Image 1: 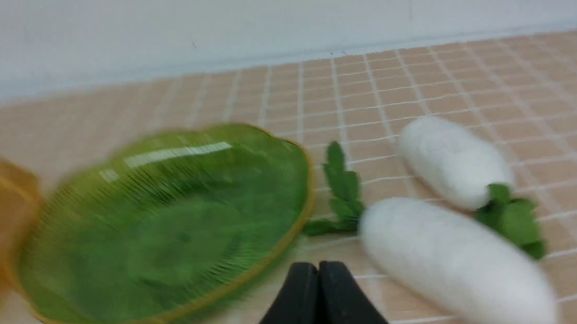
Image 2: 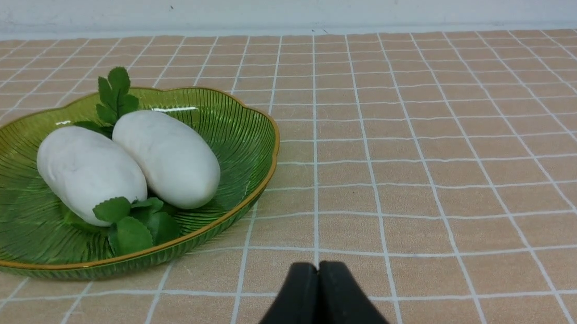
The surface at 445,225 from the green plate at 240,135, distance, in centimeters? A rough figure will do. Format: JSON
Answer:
{"value_cm": 20}
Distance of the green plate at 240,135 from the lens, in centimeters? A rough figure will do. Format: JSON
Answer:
{"value_cm": 44}
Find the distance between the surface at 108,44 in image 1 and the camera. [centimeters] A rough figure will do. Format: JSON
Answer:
{"value_cm": 75}
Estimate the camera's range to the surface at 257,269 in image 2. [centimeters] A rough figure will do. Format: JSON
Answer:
{"value_cm": 32}
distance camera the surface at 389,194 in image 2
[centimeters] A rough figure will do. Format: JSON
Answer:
{"value_cm": 38}
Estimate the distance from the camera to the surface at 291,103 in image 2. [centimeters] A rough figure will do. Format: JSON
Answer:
{"value_cm": 53}
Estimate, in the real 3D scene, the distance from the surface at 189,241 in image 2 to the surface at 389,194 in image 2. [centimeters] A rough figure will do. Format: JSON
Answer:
{"value_cm": 17}
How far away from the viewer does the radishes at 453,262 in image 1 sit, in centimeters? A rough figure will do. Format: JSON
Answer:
{"value_cm": 26}
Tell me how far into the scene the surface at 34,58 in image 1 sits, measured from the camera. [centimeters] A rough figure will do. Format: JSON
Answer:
{"value_cm": 76}
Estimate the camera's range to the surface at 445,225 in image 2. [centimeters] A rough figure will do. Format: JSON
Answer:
{"value_cm": 35}
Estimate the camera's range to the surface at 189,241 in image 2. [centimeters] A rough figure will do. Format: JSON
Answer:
{"value_cm": 30}
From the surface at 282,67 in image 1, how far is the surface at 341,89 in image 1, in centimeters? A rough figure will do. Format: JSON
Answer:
{"value_cm": 15}
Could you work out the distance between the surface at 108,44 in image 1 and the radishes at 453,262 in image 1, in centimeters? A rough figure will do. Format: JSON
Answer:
{"value_cm": 65}
